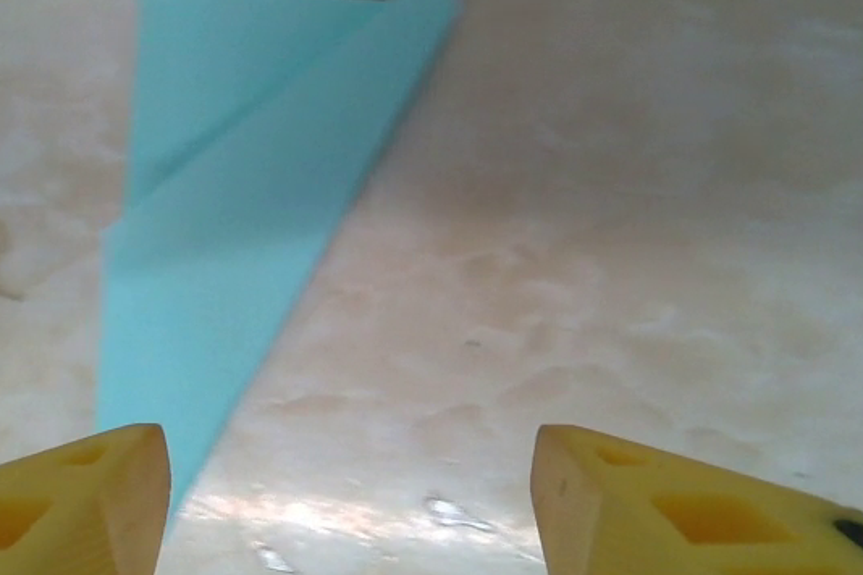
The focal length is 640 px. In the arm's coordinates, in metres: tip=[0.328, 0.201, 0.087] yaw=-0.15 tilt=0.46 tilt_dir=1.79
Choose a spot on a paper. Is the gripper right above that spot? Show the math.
Paper: pixel (270, 97)
Spot straight below the gripper: (401, 340)
Offset right in the picture ≈ -0.035 m
Offset up in the picture ≈ 0.065 m
Picture right, in the arm's axes = (cos(yaw), sin(yaw)) = (cos(-0.15), sin(-0.15)) = (0.989, -0.149)
Picture up, in the arm's axes = (-sin(yaw), cos(yaw)) = (0.149, 0.989)
Move = offset right × picture right + offset up × picture up = -0.035 × (0.989, -0.149) + 0.065 × (0.149, 0.989) = (-0.025, 0.069) m
Target = tip + move = (0.328, 0.201) + (-0.025, 0.069) = (0.303, 0.270) m
Length of the move = √((-0.025)² + 0.069²) = 0.073 m
Lined up (within 0.02 m)? 0.073 ≥ 0.02, so no
